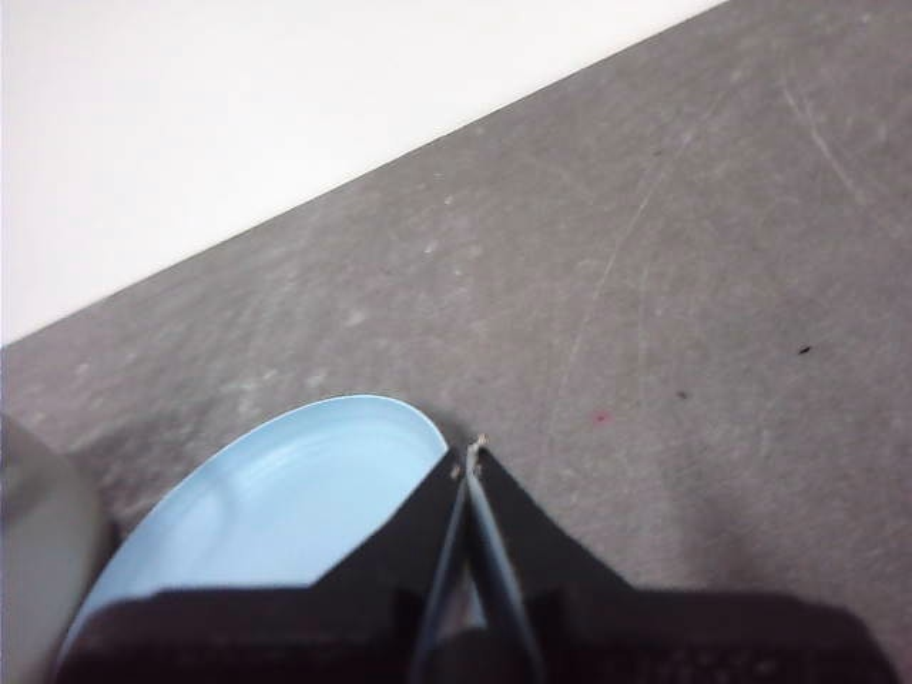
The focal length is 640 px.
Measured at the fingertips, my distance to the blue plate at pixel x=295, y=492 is 23.8 cm.
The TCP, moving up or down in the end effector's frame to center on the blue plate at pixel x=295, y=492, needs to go 12.9 cm down.
